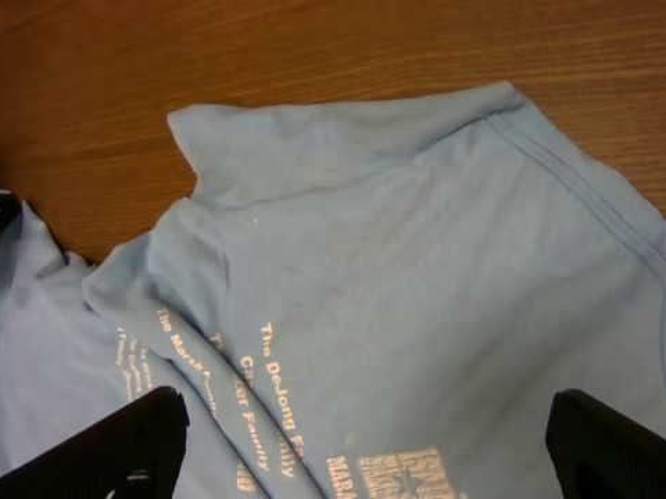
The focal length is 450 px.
Along the camera's viewing axis, point [13, 449] is 377mm out.
The estimated depth of point [515, 171] from the camera is 255mm.
The distance between the lens and point [459, 327] is 257mm.
As far as I can tell, point [515, 225] is 252mm from the camera.
Going straight from point [13, 449] to point [459, 327] covers 367mm.
